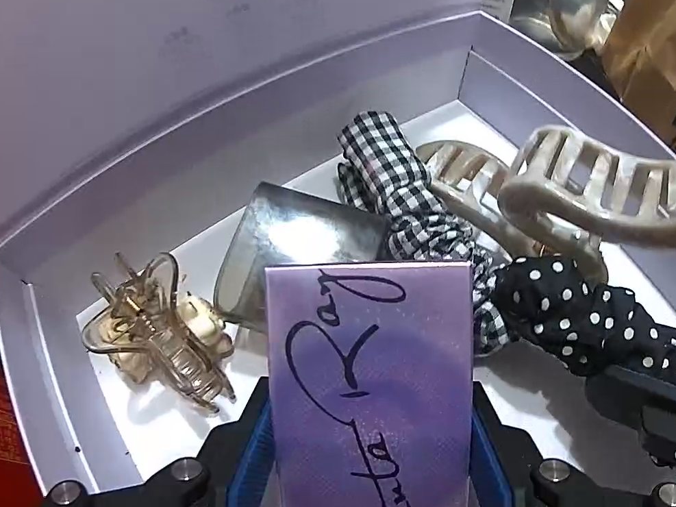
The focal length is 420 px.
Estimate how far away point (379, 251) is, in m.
0.129
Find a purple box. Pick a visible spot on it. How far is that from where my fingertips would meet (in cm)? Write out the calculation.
Where the fingertips would meet: pixel (364, 389), depth ≈ 13.1 cm
Purple box: pixel (368, 347), depth ≈ 9.8 cm
Ahead = object depth - fingertip depth = 9.8 - 13.1 = -3.3 cm
Right of the fingertips ≈ 0.1 cm
Down from the fingertips ≈ -1.9 cm
Distance = sqrt(ahead^2 + right^2 + down^2) = sqrt((-3.3)^2 + 0.1^2 + (-1.9)^2) = 3.8 cm
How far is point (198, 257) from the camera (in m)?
0.157
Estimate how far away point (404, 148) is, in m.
0.145
